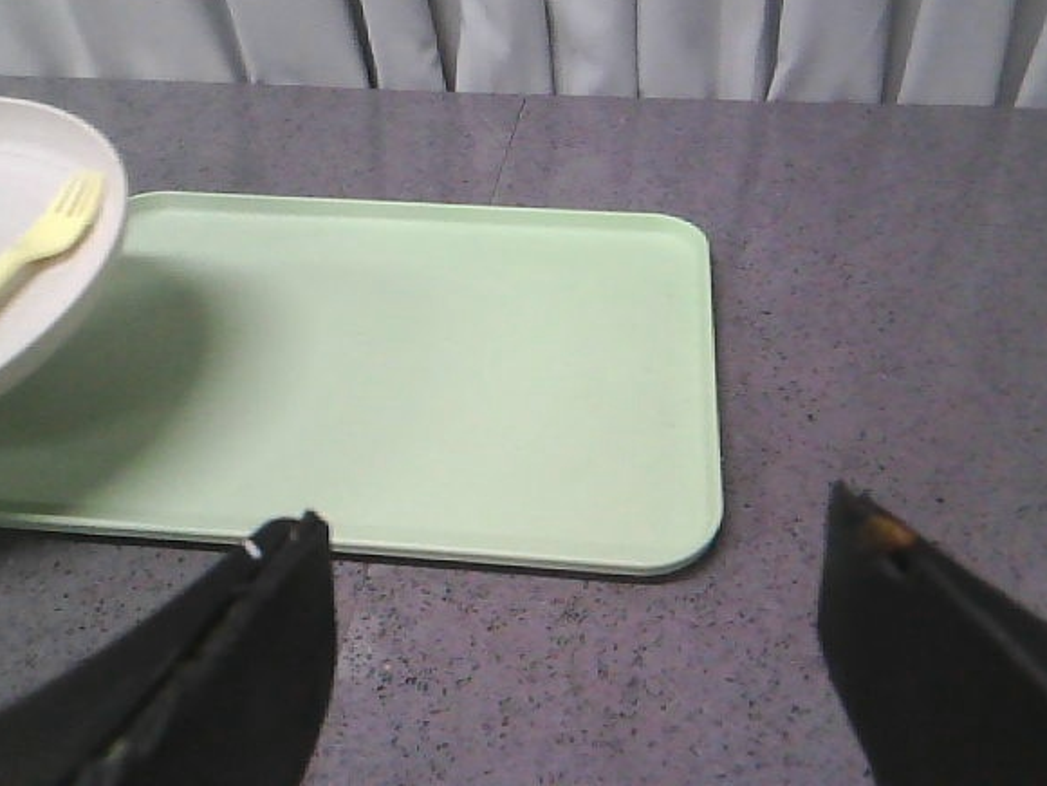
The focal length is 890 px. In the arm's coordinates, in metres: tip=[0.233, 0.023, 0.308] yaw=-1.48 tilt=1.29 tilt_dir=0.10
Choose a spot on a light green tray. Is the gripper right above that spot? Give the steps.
Light green tray: at (473, 383)
Spot straight below the gripper: below the image
Offset right in the image ≈ -0.052 m
Offset up in the image ≈ 0.263 m
Image right, in the arm's axes = (cos(yaw), sin(yaw)) = (cos(-1.48), sin(-1.48)) = (0.091, -0.996)
Image up, in the arm's axes = (-sin(yaw), cos(yaw)) = (0.996, 0.091)
Move = offset right × image right + offset up × image up = -0.052 × (0.091, -0.996) + 0.263 × (0.996, 0.091) = (0.257, 0.076) m
Goal = tip + move = (0.233, 0.023) + (0.257, 0.076) = (0.490, 0.099) m
Distance to move = √(0.257² + 0.076²) = 0.268 m
Lined up (within 0.02 m)? 0.268 ≥ 0.02, so no
